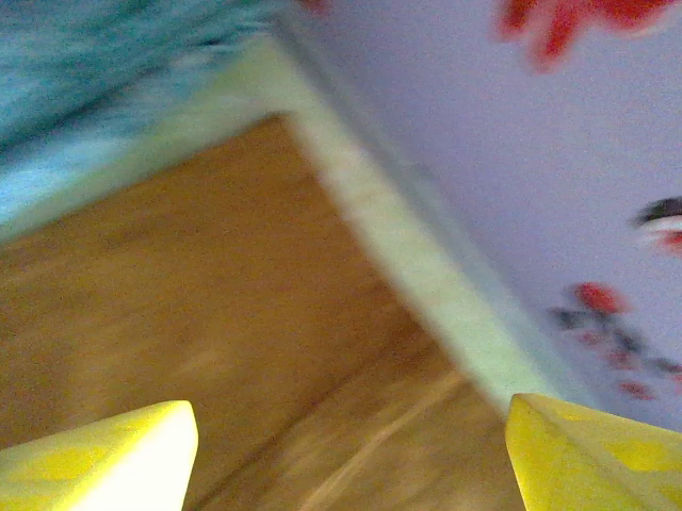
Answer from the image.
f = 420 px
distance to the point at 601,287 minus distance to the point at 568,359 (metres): -0.06
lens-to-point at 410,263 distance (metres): 0.26
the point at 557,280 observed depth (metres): 0.29
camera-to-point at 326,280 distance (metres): 0.24
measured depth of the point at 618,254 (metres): 0.24
